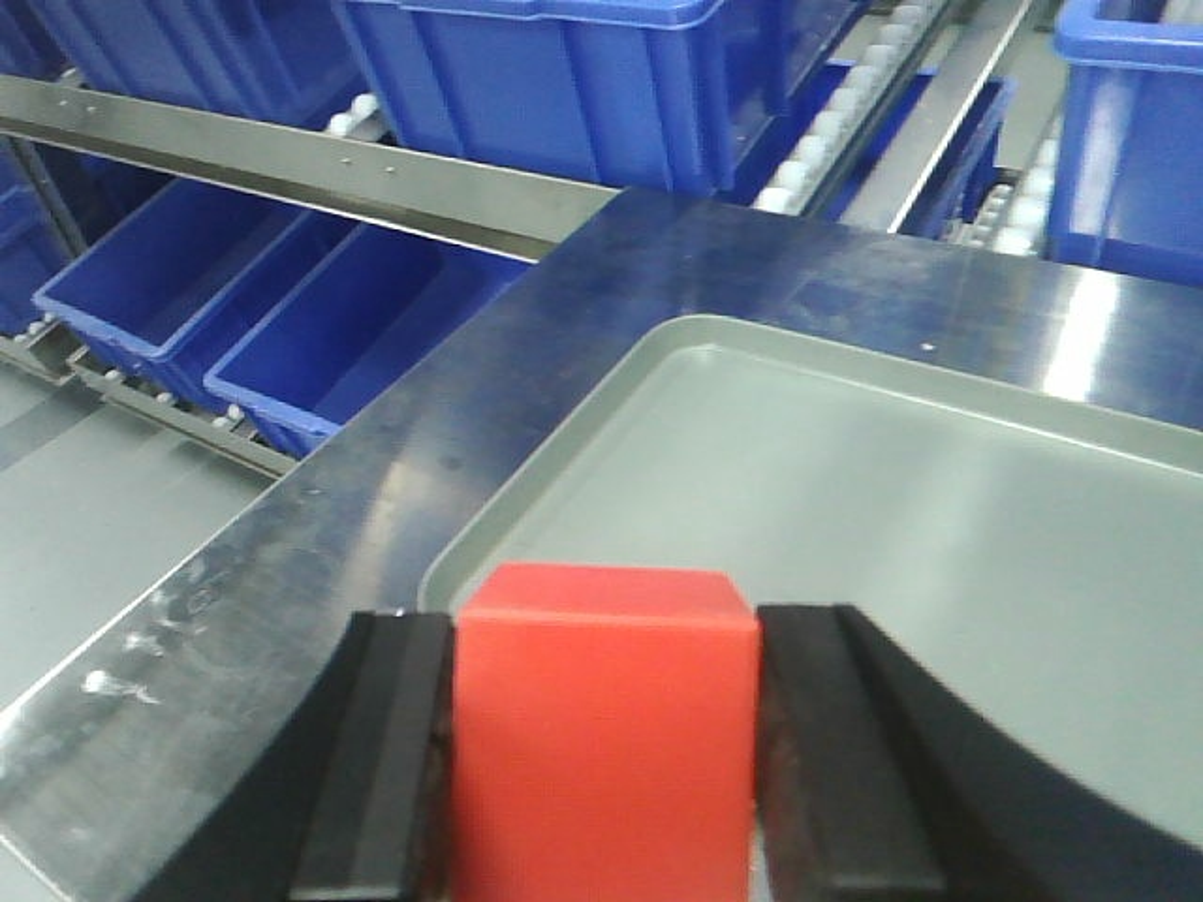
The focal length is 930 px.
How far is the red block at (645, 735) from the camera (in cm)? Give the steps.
Actual size ≈ 3.2 cm
Endpoints: (454, 732), (751, 737)
Size in pixels = √((751 − 454)² + (737 − 732)²) = 297 px
Depth = focal length × actual size / size in pixels = 930 × 3.2 / 297 = 10.0 cm
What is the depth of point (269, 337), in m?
1.26
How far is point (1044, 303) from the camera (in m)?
0.48
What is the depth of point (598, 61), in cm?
61.0
